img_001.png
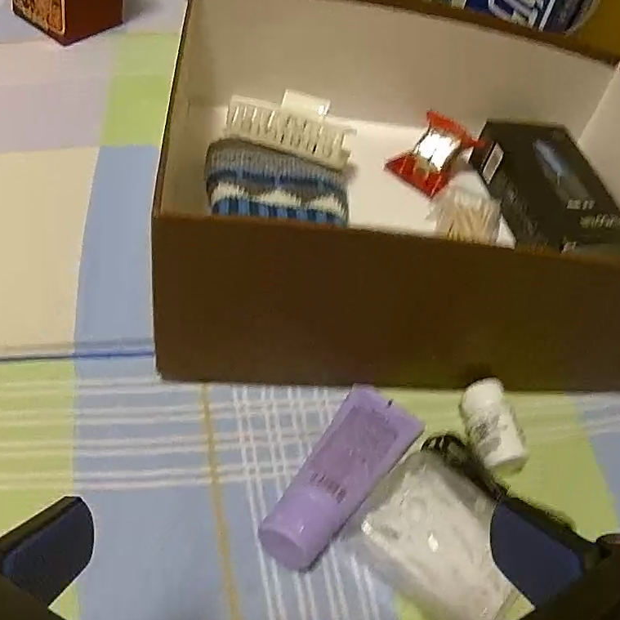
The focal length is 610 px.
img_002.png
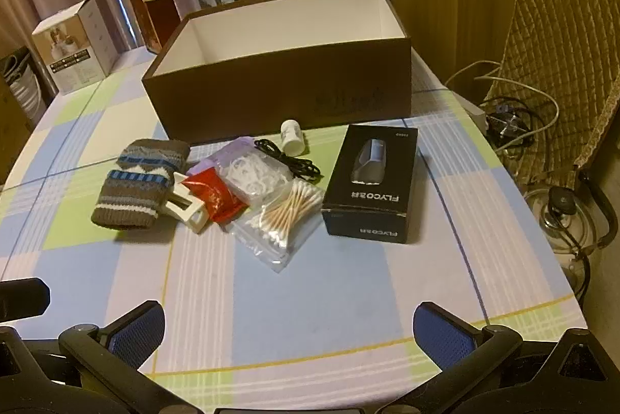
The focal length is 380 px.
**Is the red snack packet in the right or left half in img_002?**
left

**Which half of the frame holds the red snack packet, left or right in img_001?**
right

